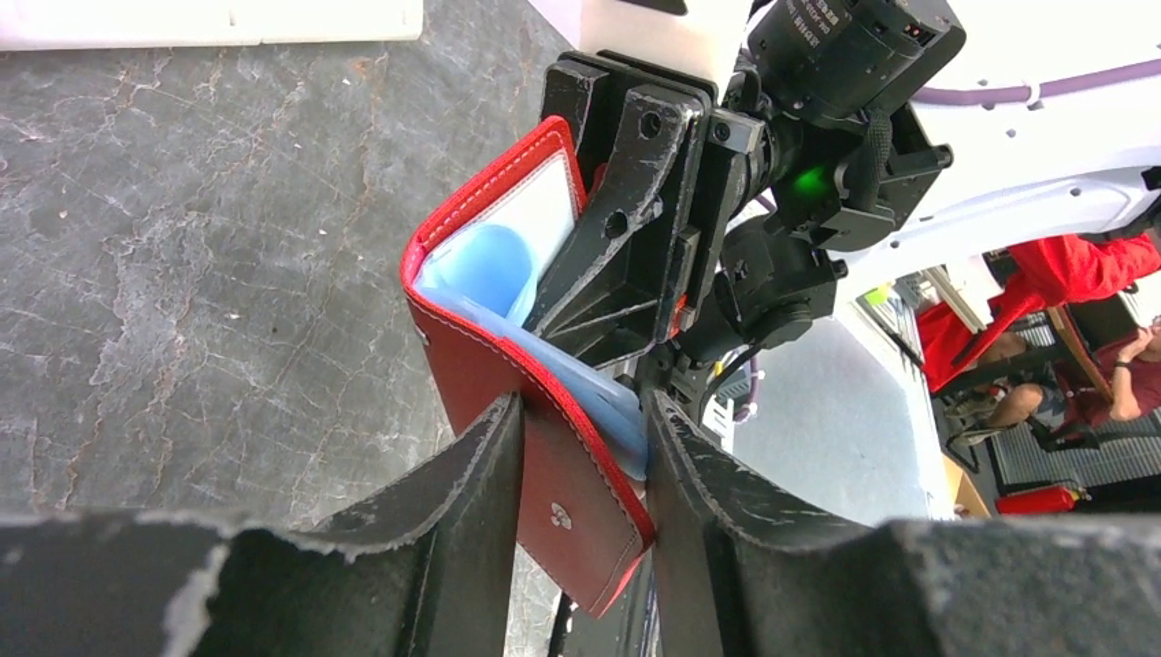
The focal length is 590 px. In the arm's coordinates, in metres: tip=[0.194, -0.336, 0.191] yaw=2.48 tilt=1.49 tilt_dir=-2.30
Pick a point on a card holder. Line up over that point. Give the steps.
Card holder: pixel (497, 229)
Where the gripper would land: (582, 404)
Error right in the picture ≈ -0.025 m
Error up in the picture ≈ 0.052 m
Picture right, in the arm's axes = (cos(yaw), sin(yaw)) = (cos(2.48), sin(2.48)) = (-0.789, 0.614)
Picture up, in the arm's axes = (-sin(yaw), cos(yaw)) = (-0.614, -0.789)
Move = error right * picture right + error up * picture up = -0.025 * (-0.789, 0.614) + 0.052 * (-0.614, -0.789) = (-0.012, -0.056) m
Goal = tip + move = (0.194, -0.336) + (-0.012, -0.056) = (0.182, -0.392) m
Distance to move = sqrt((-0.012)^2 + (-0.056)^2) = 0.057 m
Lined up before moving (within 0.02 m)? 0.057 >= 0.02, so no
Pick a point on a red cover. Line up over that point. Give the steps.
Red cover: pixel (586, 544)
Where the gripper would land: (582, 404)
Error right in the picture ≈ 0.015 m
Error up in the picture ≈ -0.029 m
Picture right, in the arm's axes = (cos(yaw), sin(yaw)) = (cos(2.48), sin(2.48)) = (-0.789, 0.614)
Picture up, in the arm's axes = (-sin(yaw), cos(yaw)) = (-0.614, -0.789)
Move = error right * picture right + error up * picture up = 0.015 * (-0.789, 0.614) + (-0.029) * (-0.614, -0.789) = (0.006, 0.032) m
Goal = tip + move = (0.194, -0.336) + (0.006, 0.032) = (0.200, -0.304) m
Distance to move = sqrt(0.006^2 + 0.032^2) = 0.033 m
Lined up before moving (within 0.02 m)? 0.033 >= 0.02, so no
